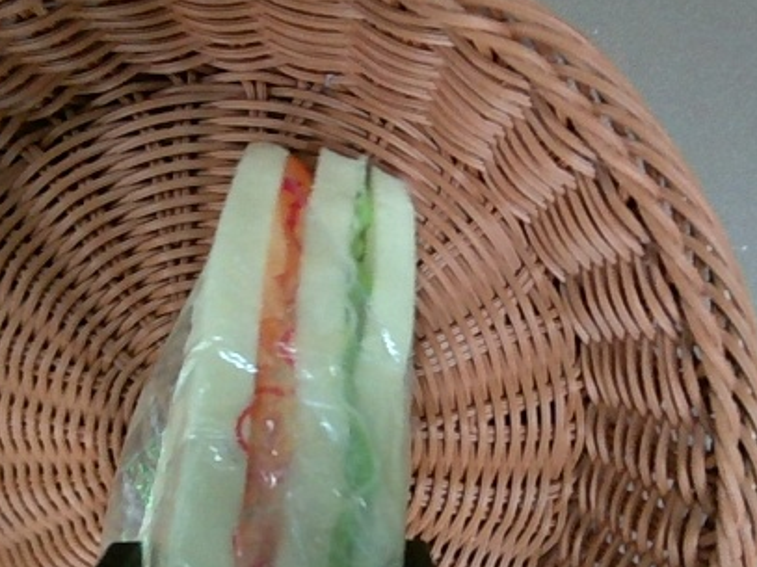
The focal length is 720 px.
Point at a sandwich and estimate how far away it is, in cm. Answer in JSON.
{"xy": [285, 443], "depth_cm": 14.1}
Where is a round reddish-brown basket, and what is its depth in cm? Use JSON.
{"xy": [584, 294], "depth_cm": 19.8}
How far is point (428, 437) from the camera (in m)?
0.222
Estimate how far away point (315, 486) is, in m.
0.139
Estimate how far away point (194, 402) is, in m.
0.143
